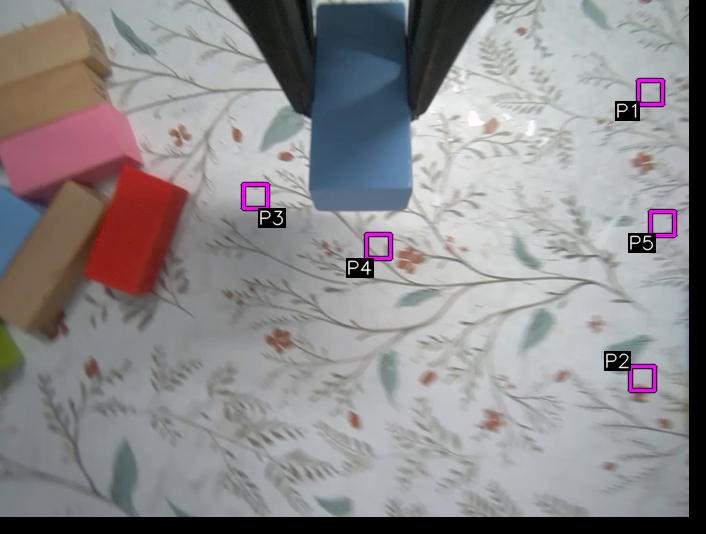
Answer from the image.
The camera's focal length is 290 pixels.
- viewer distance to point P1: 181 millimeters
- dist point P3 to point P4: 79 millimeters
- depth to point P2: 175 millimeters
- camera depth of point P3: 177 millimeters
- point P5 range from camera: 178 millimeters
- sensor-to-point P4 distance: 177 millimeters
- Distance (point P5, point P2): 94 millimeters
